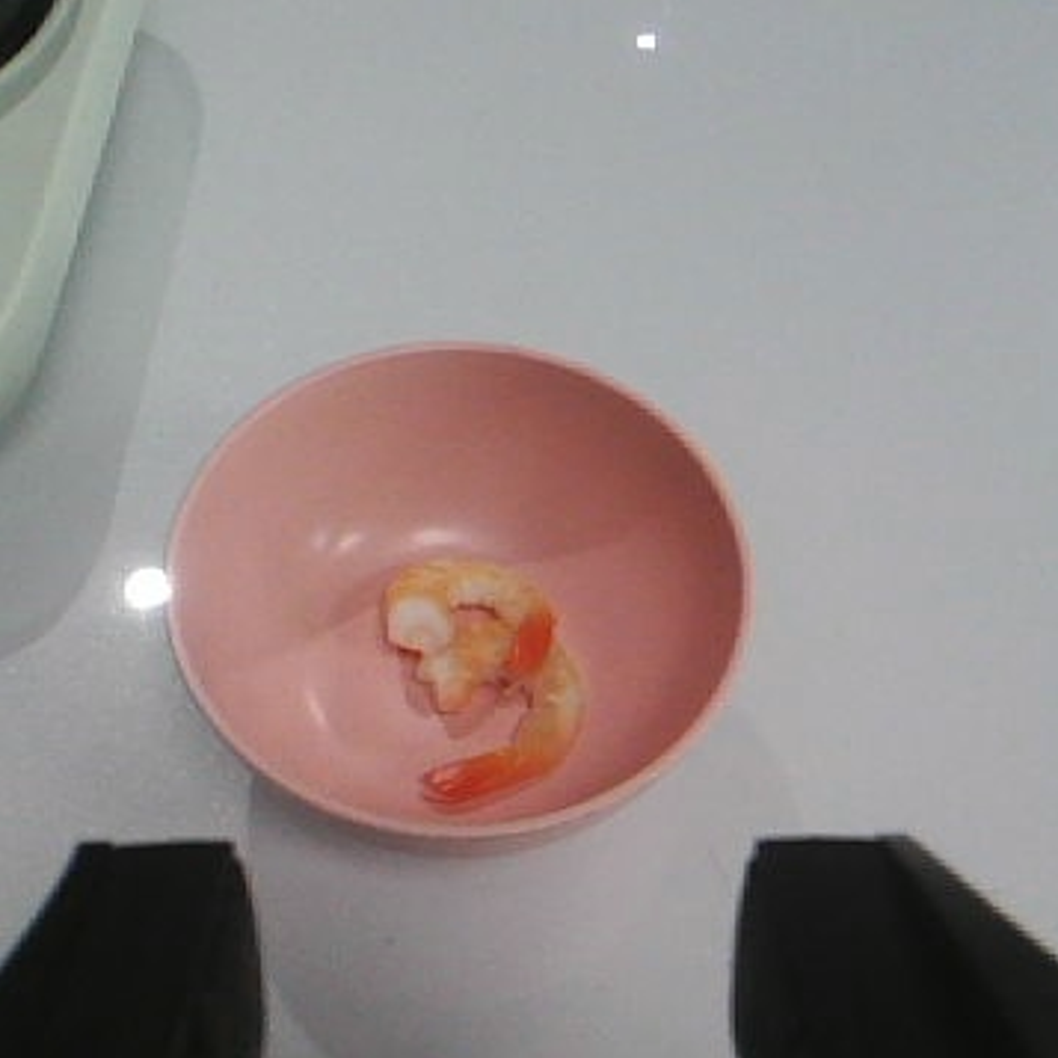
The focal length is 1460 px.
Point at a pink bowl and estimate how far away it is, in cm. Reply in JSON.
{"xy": [395, 457], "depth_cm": 37.9}
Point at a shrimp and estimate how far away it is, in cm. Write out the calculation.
Pixel: (546, 730)
Endpoints: (455, 805), (579, 681)
Size in the image = √((579 − 455)² + (805 − 681)²) = 175 px
True size ≈ 4.3 cm
Depth = focal length × true size / size in the image = 1460 × 4.3 / 175 = 35.9 cm
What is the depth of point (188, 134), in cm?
49.8
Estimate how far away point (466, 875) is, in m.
0.356
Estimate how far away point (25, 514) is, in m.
0.411
